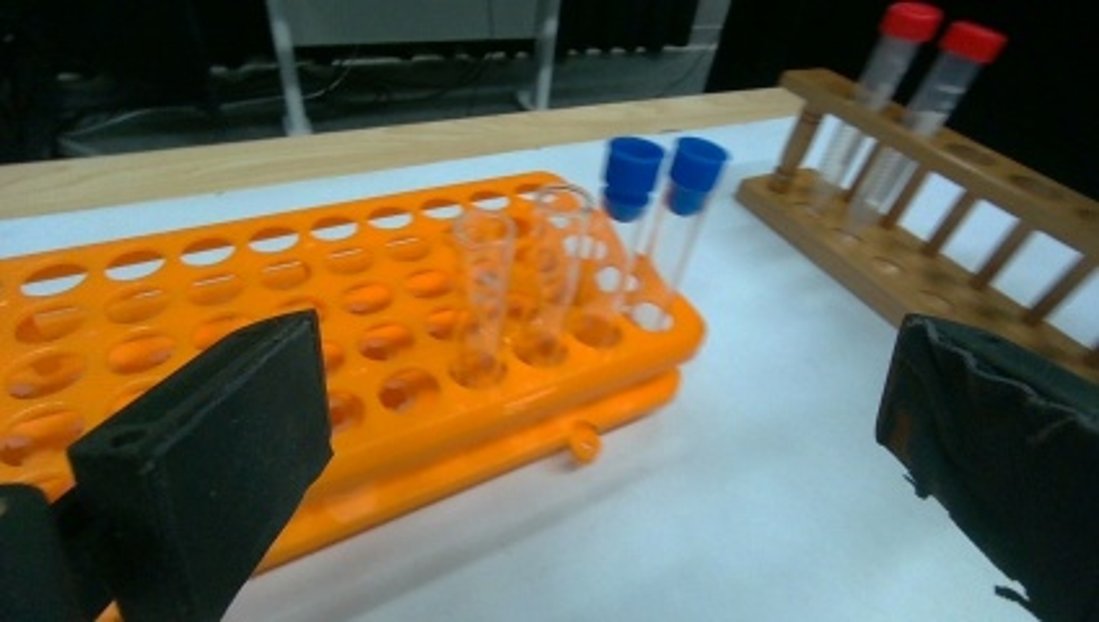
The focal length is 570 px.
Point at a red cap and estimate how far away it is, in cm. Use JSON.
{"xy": [970, 42], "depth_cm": 25.1}
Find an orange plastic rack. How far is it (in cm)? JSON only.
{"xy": [115, 307], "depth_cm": 18.1}
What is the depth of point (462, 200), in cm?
24.9
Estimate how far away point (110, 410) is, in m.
0.15
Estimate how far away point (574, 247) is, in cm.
16.0
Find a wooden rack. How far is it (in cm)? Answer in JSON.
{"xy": [890, 265], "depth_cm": 31.5}
